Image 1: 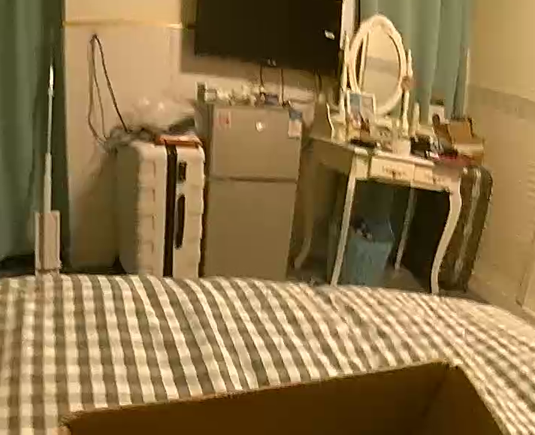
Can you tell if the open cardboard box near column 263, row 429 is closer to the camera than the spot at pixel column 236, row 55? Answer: Yes
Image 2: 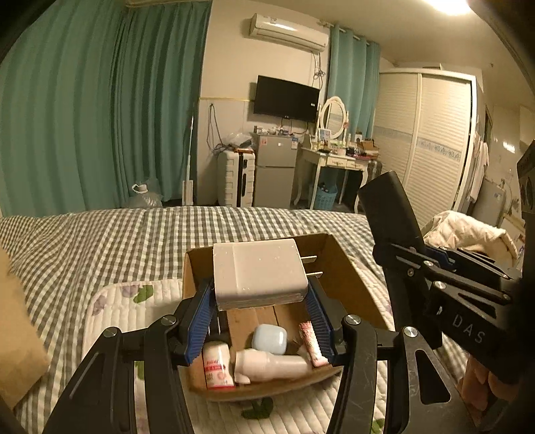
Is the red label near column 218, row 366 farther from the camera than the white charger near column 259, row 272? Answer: Yes
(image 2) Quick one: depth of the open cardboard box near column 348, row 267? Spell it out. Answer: Twenty-seven centimetres
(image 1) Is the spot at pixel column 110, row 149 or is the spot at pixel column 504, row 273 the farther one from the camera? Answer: The spot at pixel column 504, row 273
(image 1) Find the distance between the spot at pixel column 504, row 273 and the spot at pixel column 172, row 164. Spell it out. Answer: One hundred eighty-nine centimetres
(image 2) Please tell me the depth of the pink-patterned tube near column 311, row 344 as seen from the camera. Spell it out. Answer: Twenty-three centimetres
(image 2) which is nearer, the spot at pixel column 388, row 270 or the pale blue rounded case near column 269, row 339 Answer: The spot at pixel column 388, row 270
